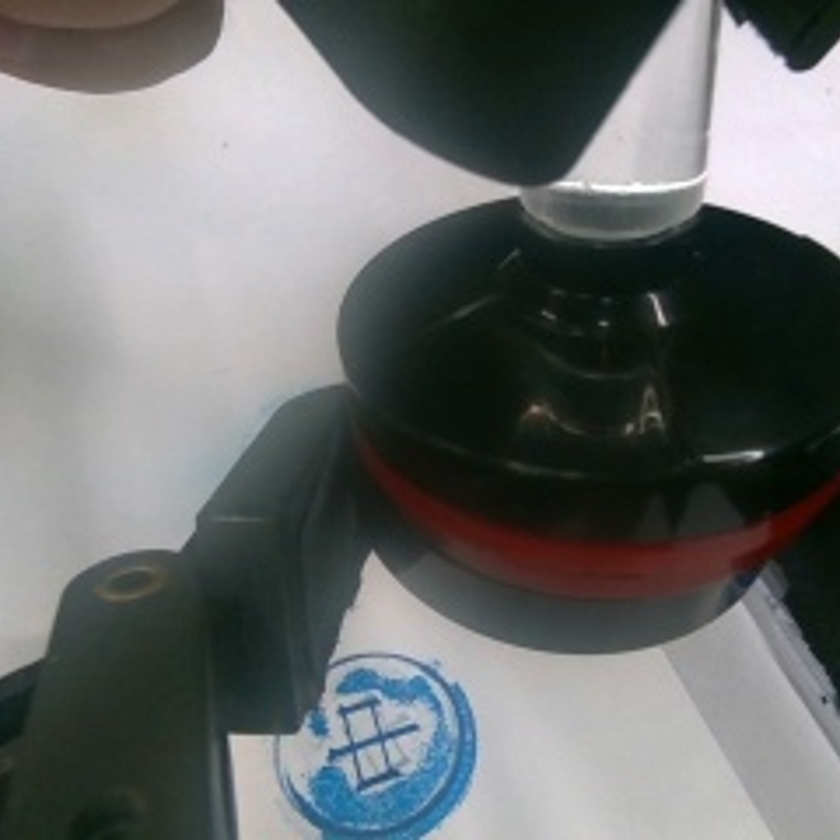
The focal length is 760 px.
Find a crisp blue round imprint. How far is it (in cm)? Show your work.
Position in the image: (372, 764)
Edge pixels: (278, 745), (474, 745)
Span in the image = 474 − 278 = 196 px
Physical span ≈ 4.2 cm
Distance = focal length × physical span ÷ span in the image = 760 × 4.2 ÷ 196 = 16.3 cm
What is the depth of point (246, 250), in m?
0.269
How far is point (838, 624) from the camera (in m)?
0.083
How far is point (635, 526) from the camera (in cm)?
7.2
